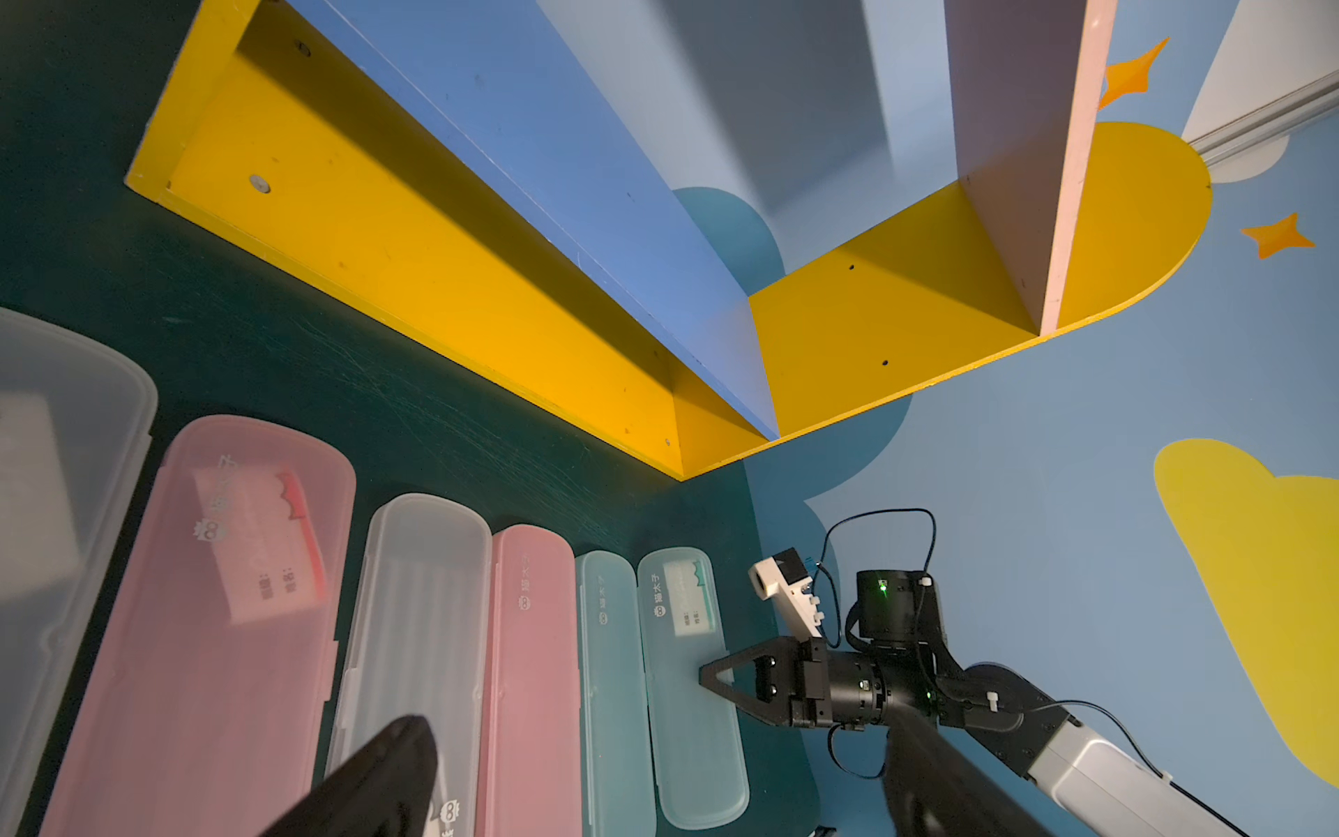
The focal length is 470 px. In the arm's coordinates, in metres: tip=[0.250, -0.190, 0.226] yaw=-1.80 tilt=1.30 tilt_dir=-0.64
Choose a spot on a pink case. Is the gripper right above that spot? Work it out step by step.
Pink case: pixel (532, 681)
Where the gripper would land: (247, 768)
Gap right in the picture ≈ 0.141 m
Gap up in the picture ≈ 0.053 m
Picture right, in the arm's axes = (cos(yaw), sin(yaw)) = (cos(-1.80), sin(-1.80)) = (-0.227, -0.974)
Picture up, in the arm's axes = (-sin(yaw), cos(yaw)) = (0.974, -0.227)
Move = gap right × picture right + gap up × picture up = 0.141 × (-0.227, -0.974) + 0.053 × (0.974, -0.227) = (0.020, -0.149) m
Target = tip + move = (0.250, -0.190) + (0.020, -0.149) = (0.270, -0.339) m
Distance to move = √(0.020² + (-0.149)²) = 0.150 m
Lined up (within 0.02 m)? 0.150 ≥ 0.02, so no
